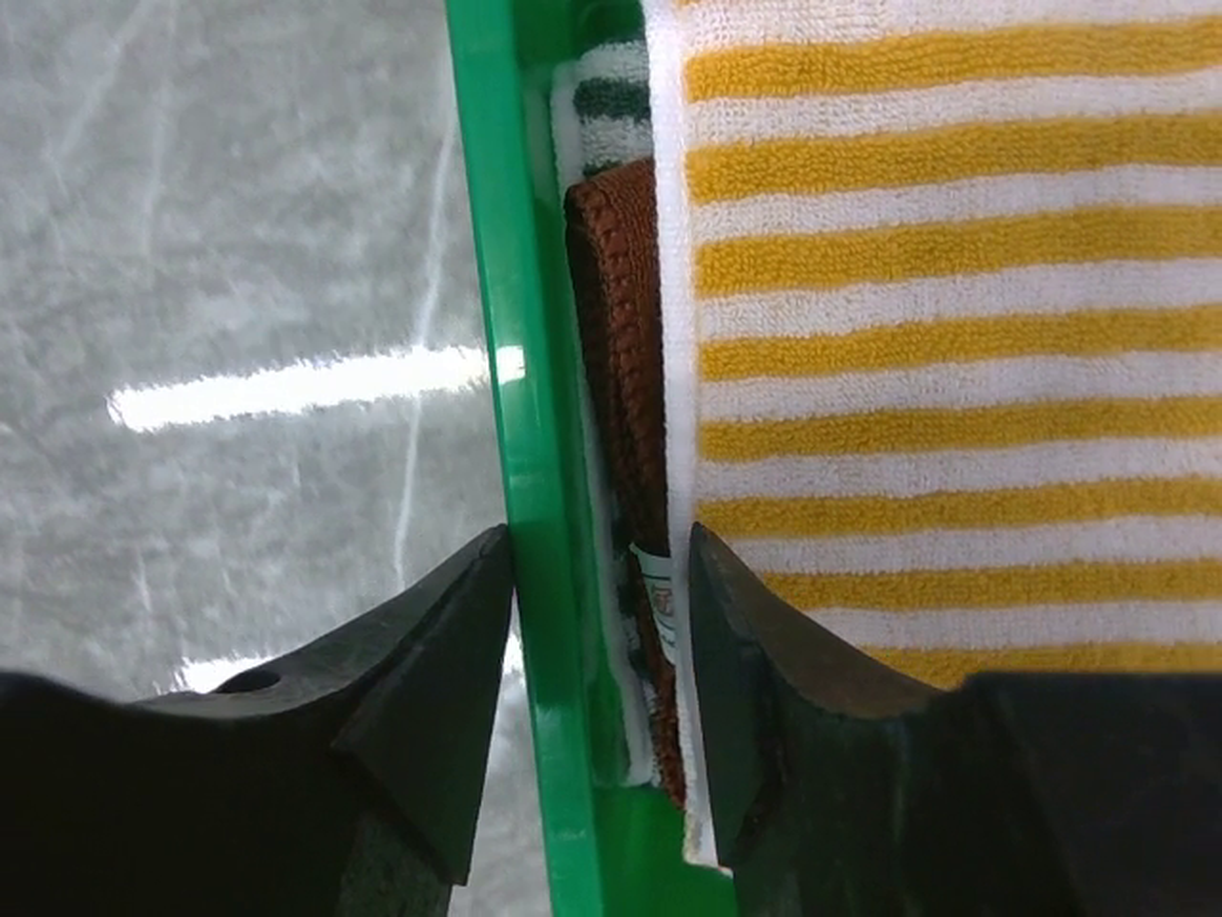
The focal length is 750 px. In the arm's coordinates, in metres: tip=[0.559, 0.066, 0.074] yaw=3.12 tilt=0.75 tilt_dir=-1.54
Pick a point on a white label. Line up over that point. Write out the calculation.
White label: at (655, 568)
Where the gripper would land: (603, 536)
Error right in the image ≈ 0.011 m
Error up in the image ≈ -0.008 m
Image right, in the arm's axes = (cos(yaw), sin(yaw)) = (cos(3.12), sin(3.12)) = (-1.000, 0.022)
Image up, in the arm's axes = (-sin(yaw), cos(yaw)) = (-0.022, -1.000)
Move = error right · image right + error up · image up = 0.011 · (-1.000, 0.022) + (-0.008) · (-0.022, -1.000) = (-0.011, 0.008) m
Goal = tip + move = (0.559, 0.066) + (-0.011, 0.008) = (0.548, 0.074) m
Length of the move = √((-0.011)² + 0.008²) = 0.014 m
Lined up to begin with (within 0.02 m)? 0.014 < 0.02, so yes
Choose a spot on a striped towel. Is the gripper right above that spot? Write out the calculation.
Striped towel: at (940, 211)
Where the gripper would land: (603, 536)
Error right in the image ≈ 0.071 m
Error up in the image ≈ 0.069 m
Image right, in the arm's axes = (cos(yaw), sin(yaw)) = (cos(3.12), sin(3.12)) = (-1.000, 0.022)
Image up, in the arm's axes = (-sin(yaw), cos(yaw)) = (-0.022, -1.000)
Move = error right · image right + error up · image up = 0.071 · (-1.000, 0.022) + 0.069 · (-0.022, -1.000) = (-0.073, -0.067) m
Goal = tip + move = (0.559, 0.066) + (-0.073, -0.067) = (0.486, -0.001) m
Length of the move = √((-0.073)² + (-0.067)²) = 0.099 m
Lined up (within 0.02 m)? 0.099 ≥ 0.02, so no
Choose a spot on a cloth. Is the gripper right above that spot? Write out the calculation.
Cloth: at (608, 209)
Where the gripper would land: (603, 536)
Error right in the image ≈ 0.001 m
Error up in the image ≈ 0.068 m
Image right, in the arm's axes = (cos(yaw), sin(yaw)) = (cos(3.12), sin(3.12)) = (-1.000, 0.022)
Image up, in the arm's axes = (-sin(yaw), cos(yaw)) = (-0.022, -1.000)
Move = error right · image right + error up · image up = 0.001 · (-1.000, 0.022) + 0.068 · (-0.022, -1.000) = (-0.002, -0.068) m
Goal = tip + move = (0.559, 0.066) + (-0.002, -0.068) = (0.557, -0.002) m
Length of the move = √((-0.002)² + (-0.068)²) = 0.068 m
Lined up (within 0.02 m)? 0.068 ≥ 0.02, so no
